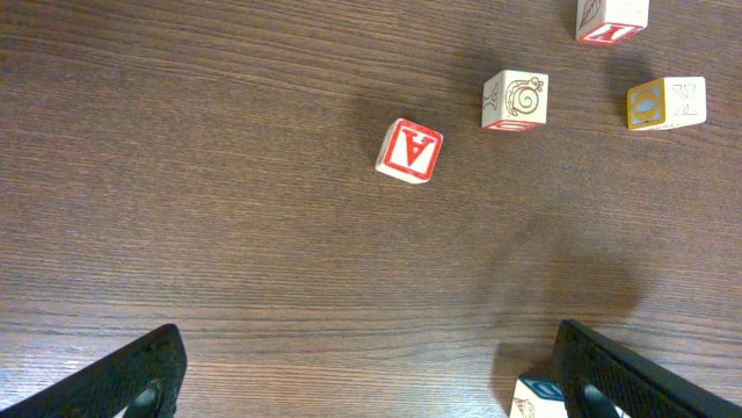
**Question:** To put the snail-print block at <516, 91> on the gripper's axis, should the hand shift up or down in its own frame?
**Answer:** Up

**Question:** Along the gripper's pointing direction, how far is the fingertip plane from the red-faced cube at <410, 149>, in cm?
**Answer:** 14.5cm

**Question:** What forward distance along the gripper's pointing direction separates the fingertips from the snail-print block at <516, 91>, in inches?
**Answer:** 6.7in

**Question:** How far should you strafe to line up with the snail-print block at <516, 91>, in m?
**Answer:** Right by 0.090m

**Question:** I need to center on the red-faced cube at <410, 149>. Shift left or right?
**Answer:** Right

